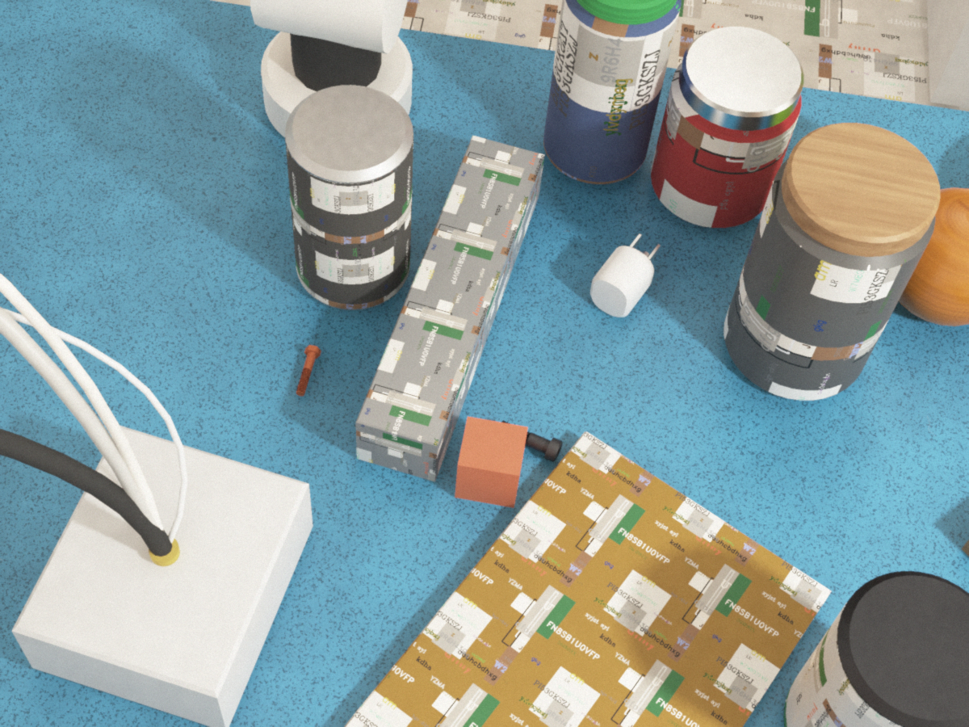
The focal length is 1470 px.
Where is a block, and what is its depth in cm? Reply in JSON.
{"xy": [490, 462], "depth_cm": 75.0}
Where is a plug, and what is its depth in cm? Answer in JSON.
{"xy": [622, 279], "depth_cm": 82.3}
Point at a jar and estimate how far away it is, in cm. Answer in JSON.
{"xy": [830, 259], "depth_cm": 71.5}
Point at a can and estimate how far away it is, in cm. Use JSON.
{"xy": [350, 195], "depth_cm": 74.7}
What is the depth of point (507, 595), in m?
0.739
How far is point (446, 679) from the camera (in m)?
0.714
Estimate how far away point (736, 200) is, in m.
0.859
